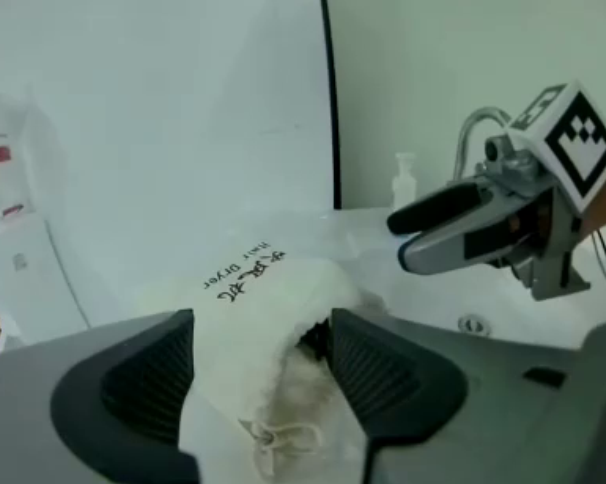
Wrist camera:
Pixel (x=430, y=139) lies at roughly 0.616 m from the camera.
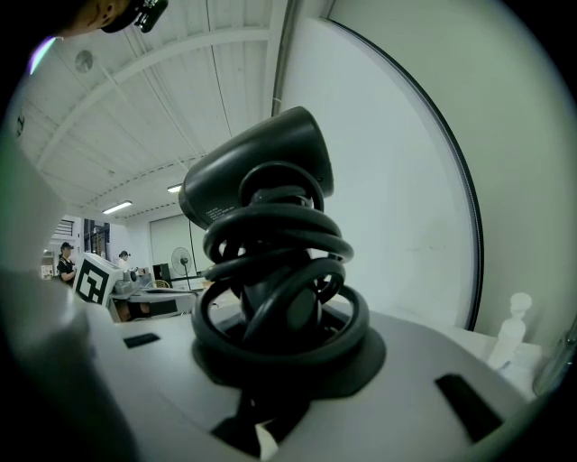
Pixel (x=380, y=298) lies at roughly 0.431 m from the camera.
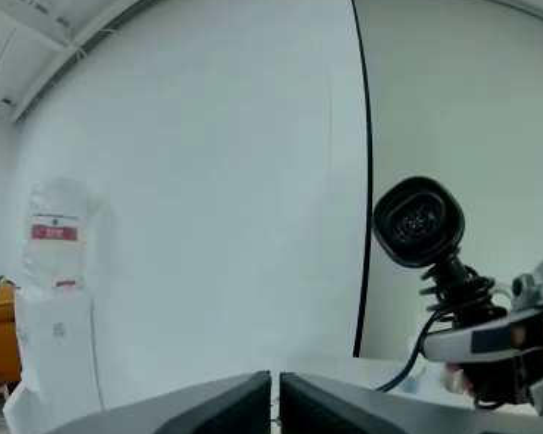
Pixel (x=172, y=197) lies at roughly 0.733 m from the camera.
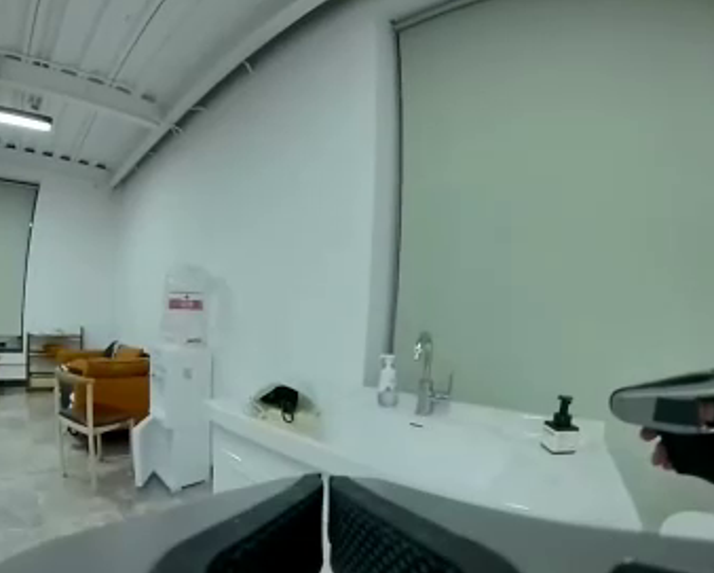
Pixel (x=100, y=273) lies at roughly 3.594 m from the camera.
